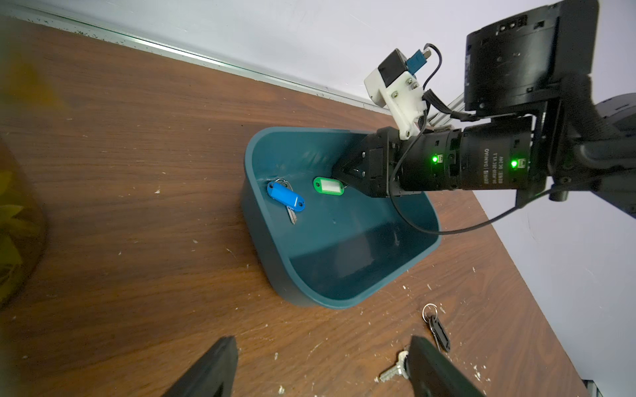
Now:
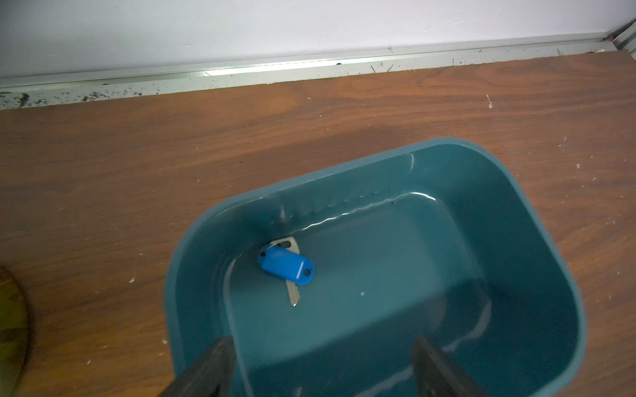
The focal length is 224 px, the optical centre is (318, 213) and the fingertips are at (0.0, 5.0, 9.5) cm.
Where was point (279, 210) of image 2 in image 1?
[288, 154]
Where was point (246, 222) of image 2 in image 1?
[269, 154]
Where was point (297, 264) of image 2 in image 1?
[294, 198]
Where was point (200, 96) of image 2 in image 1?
[201, 70]
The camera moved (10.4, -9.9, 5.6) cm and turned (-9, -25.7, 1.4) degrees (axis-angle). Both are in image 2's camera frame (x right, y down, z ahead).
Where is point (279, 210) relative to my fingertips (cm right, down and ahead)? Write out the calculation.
In image 1: (288, 154)
Lens distortion: small
Corrected for the turn = (288, 154) rotated by (9, 25.7, -1.4) degrees = (390, 110)
Shift in x = 390 - 279 = 111 px
Pixels from centre = 390 - 318 = 72 px
Depth = (focal length · move right - pixels from centre · move ahead) / shift = (224 · 10.4 - 72 · 5.6) / 111 = (2329.6 - 403.2) / 111 = 1926.4 / 111 = 17.4 cm
Right of the camera = (x - centre x) · depth / focal length = (279 - 318) · 17.4 / 224 = -3.0 cm
Down from the camera = (y - centre y) · depth / focal length = (210 - 213) · 17.4 / 224 = -0.2 cm
From the fingertips = (right, down, depth) - fingertips = (-3.0, -0.2, 17.4) - (0.0, 5.0, 9.5) = (-3.0, -5.2, 7.9) cm
Is that point where the fingertips would close? no
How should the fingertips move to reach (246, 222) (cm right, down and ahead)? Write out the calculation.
In image 1: (269, 154)
Lens distortion: small
Corrected for the turn = (269, 154) rotated by (9, 25.7, -1.4) degrees = (370, 114)
Shift in x = 370 - 246 = 124 px
Pixels from centre = 370 - 318 = 52 px
Depth = (focal length · move right - pixels from centre · move ahead) / shift = (224 · 10.4 - 52 · 5.6) / 124 = (2329.6 - 291.2) / 124 = 2038.4 / 124 = 16.4 cm
Right of the camera = (x - centre x) · depth / focal length = (246 - 318) · 16.4 / 224 = -5.3 cm
Down from the camera = (y - centre y) · depth / focal length = (222 - 213) · 16.4 / 224 = 0.7 cm
From the fingertips = (right, down, depth) - fingertips = (-5.3, 0.7, 16.4) - (0.0, 5.0, 9.5) = (-5.3, -4.3, 6.9) cm
Is that point where the fingertips would close? no
